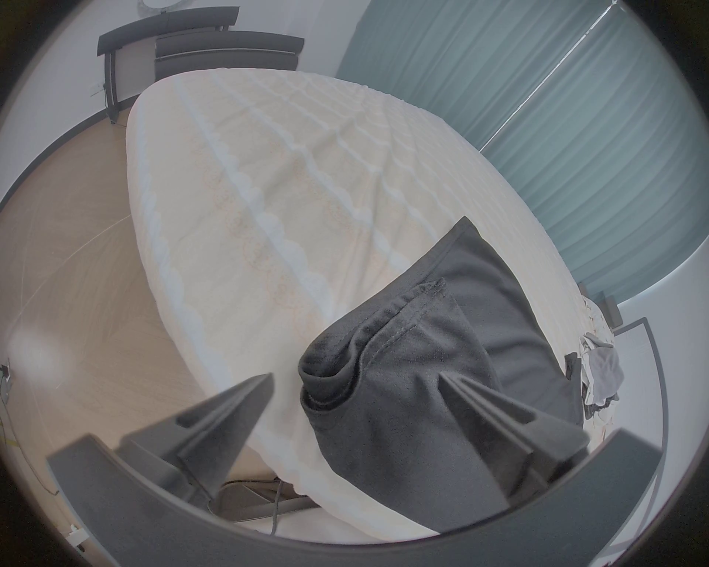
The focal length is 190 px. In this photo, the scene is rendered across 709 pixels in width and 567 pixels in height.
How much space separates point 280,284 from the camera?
0.113m

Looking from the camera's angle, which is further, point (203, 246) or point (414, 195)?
point (414, 195)

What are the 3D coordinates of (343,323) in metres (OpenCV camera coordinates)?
(-0.006, 0.024, 0.116)

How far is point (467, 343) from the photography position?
135mm

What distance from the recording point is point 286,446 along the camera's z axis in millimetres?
81

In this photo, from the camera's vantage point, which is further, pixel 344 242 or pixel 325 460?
pixel 344 242

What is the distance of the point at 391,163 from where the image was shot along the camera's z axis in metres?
0.243

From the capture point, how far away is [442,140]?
0.505m

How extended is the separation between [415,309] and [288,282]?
88 millimetres

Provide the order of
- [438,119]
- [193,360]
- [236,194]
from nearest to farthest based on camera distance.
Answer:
[193,360]
[236,194]
[438,119]

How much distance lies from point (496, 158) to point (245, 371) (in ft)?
5.760

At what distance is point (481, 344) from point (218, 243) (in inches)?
8.39

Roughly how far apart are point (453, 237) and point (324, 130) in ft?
0.718

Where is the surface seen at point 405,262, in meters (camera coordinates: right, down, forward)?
(0.045, -0.019, 0.162)

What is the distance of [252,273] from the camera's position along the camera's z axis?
0.109 metres

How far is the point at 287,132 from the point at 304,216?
0.460 ft

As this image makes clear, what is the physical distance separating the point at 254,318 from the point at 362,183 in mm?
169

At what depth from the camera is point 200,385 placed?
78 millimetres

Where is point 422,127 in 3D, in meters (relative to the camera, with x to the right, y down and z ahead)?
(0.220, -0.498, 0.483)

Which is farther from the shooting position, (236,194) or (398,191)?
(398,191)

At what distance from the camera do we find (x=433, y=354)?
123 millimetres

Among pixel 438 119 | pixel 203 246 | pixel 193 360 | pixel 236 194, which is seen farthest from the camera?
pixel 438 119

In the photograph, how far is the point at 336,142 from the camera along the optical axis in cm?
21.3
